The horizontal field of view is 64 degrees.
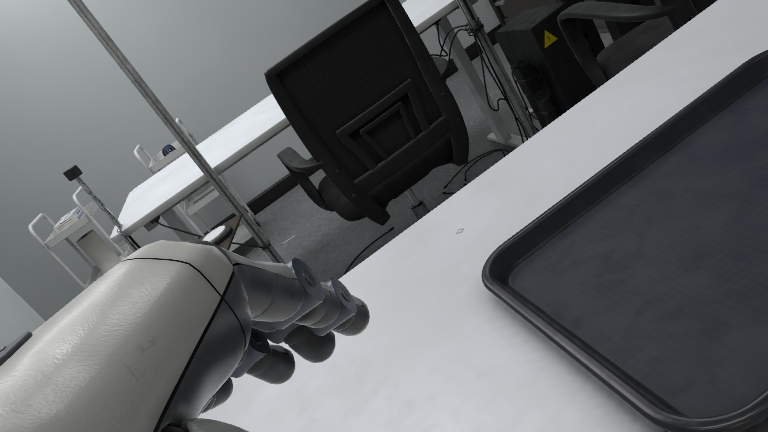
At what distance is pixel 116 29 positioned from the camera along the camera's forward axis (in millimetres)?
3654

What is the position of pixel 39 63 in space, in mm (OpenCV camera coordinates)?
(-2011, -890, 3581)

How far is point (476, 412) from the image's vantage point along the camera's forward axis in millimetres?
471

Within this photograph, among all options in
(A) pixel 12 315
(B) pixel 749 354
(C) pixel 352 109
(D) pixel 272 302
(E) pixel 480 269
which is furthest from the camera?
(A) pixel 12 315

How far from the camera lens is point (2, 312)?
2.21 meters

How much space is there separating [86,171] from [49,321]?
411.0 cm

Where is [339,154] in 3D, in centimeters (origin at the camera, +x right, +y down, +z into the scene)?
(-12.6, -17.5, 174.4)

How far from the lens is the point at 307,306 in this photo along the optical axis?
180 millimetres

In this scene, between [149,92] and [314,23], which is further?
[314,23]

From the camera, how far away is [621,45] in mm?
1652

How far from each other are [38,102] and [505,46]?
9.322ft

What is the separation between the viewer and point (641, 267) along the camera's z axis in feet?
1.63

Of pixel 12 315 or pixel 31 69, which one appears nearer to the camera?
pixel 12 315

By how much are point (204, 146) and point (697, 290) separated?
231.9 cm

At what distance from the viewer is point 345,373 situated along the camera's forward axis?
611 mm

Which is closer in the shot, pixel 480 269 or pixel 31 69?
pixel 480 269

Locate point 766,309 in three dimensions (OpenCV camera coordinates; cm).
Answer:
(24.9, 6.1, 40.0)

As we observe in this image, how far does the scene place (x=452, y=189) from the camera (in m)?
2.74

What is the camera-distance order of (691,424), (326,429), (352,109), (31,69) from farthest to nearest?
(31,69) → (352,109) → (326,429) → (691,424)

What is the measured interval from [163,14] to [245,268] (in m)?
3.98

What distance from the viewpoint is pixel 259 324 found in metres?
0.20

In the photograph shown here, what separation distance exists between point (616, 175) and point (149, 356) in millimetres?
582

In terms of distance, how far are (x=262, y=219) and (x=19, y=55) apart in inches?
66.19
